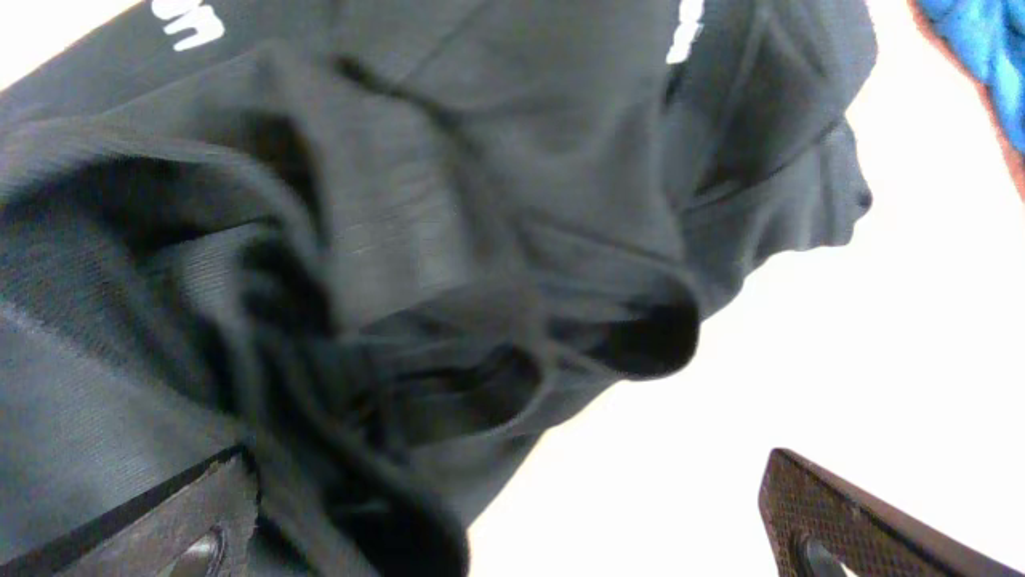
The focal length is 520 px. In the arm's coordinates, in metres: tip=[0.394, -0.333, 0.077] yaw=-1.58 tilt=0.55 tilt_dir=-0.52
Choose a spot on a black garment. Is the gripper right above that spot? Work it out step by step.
Black garment: pixel (386, 218)
Going straight down, the gripper lands at: (450, 404)
Offset right in the image: about -0.021 m
Offset up in the image: about 0.048 m
Image right, in the arm's axes = (cos(yaw), sin(yaw)) = (cos(-1.58), sin(-1.58)) = (-0.009, -1.000)
Image up, in the arm's axes = (-sin(yaw), cos(yaw)) = (1.000, -0.009)
Move = offset right * image right + offset up * image up = -0.021 * (-0.009, -1.000) + 0.048 * (1.000, -0.009) = (0.048, 0.021) m
Goal = tip + move = (0.394, -0.333) + (0.048, 0.021) = (0.442, -0.312) m
Length of the move = sqrt(0.048^2 + 0.021^2) = 0.052 m
Lined up (within 0.02 m)? 0.052 >= 0.02, so no
